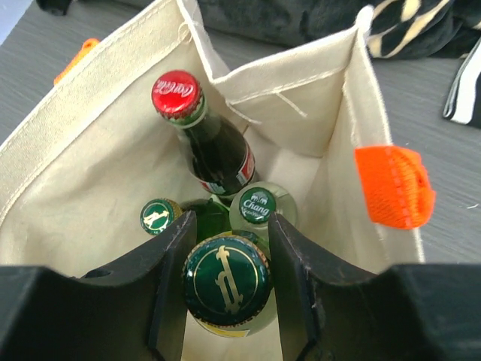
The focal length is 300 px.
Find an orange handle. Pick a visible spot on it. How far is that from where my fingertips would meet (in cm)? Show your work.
Where the fingertips would meet: at (232, 219), depth ≈ 14.9 cm
Orange handle: at (400, 195), depth ≈ 12.3 cm
Ahead = object depth - fingertip depth = 12.3 - 14.9 = -2.6 cm
Right of the fingertips ≈ 7.1 cm
Down from the fingertips ≈ -1.3 cm
Straight-line distance = sqrt(ahead^2 + right^2 + down^2) = sqrt((-2.6)^2 + 7.1^2 + (-1.3)^2) = 7.7 cm
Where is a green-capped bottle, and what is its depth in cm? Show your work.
Position in the image: (159, 212)
Opposite edges: (143, 227), (173, 200)
Apparent size = sqrt((173 - 143)^2 + (227 - 200)^2) = 40 px
Physical size ≈ 2.7 cm
Distance from the camera = focal length * physical size / apparent size = 300 * 2.7 / 40 = 20.2 cm
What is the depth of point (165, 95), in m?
0.156
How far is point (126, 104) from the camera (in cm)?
20.3
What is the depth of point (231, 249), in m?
0.103
